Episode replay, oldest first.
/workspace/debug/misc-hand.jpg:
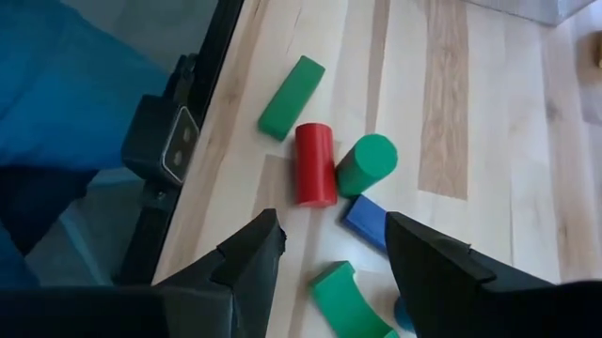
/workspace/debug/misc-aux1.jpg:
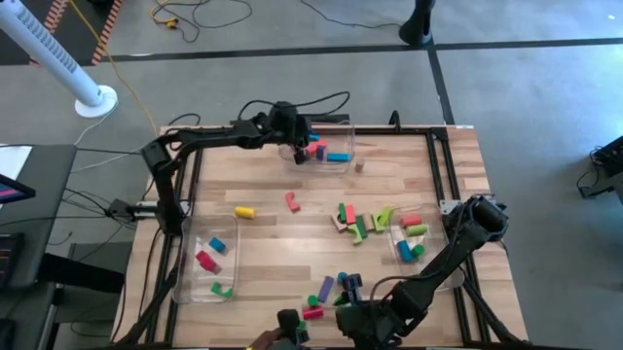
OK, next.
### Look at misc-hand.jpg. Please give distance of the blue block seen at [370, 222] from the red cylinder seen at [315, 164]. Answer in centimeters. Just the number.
5.9

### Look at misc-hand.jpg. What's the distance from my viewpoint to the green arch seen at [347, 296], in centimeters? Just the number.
21.2

